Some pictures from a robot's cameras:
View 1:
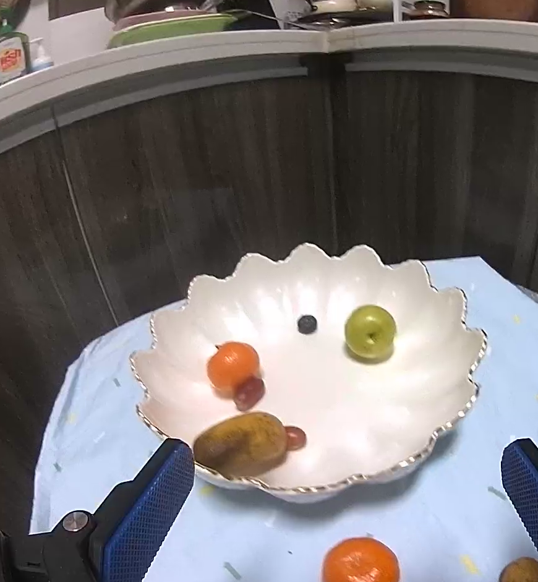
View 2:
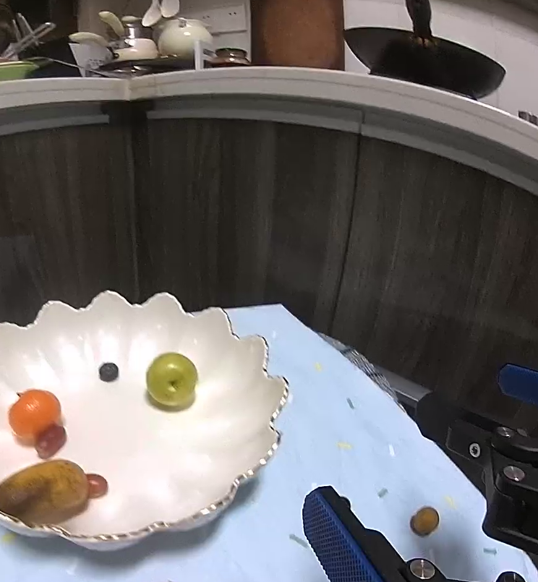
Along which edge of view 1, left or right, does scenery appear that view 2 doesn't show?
left
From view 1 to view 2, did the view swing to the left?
no
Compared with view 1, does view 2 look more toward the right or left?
right
